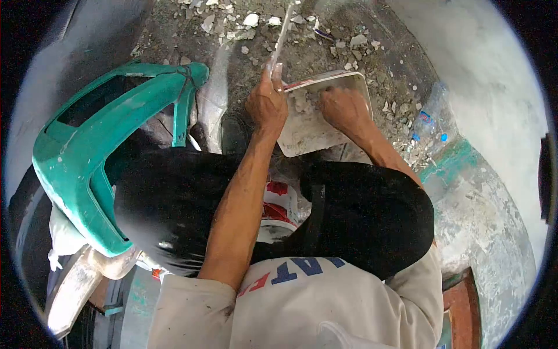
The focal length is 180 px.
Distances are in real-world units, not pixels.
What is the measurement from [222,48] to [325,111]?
33.4cm

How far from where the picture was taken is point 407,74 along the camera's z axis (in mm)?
378

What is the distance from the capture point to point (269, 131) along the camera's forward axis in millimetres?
341

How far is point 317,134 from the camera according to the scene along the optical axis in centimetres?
47.4

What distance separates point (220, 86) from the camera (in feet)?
1.484

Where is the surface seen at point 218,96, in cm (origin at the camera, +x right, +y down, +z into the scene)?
(-18.3, -24.2, 47.2)

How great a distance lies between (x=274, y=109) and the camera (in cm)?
32.5

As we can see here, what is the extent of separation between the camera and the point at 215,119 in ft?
1.706

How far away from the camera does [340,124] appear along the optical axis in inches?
12.83

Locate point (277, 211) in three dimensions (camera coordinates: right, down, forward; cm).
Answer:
(-1.1, 10.8, 58.6)

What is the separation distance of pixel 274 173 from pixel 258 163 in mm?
361

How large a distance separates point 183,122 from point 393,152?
1.642ft

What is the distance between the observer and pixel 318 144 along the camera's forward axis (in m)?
0.446

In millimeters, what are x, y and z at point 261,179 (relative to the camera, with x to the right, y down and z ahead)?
(-35, 1, 325)

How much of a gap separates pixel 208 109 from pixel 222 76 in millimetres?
117

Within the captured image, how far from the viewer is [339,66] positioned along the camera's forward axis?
1.306 feet

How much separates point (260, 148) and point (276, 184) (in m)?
0.366

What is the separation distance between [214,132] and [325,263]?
514 mm
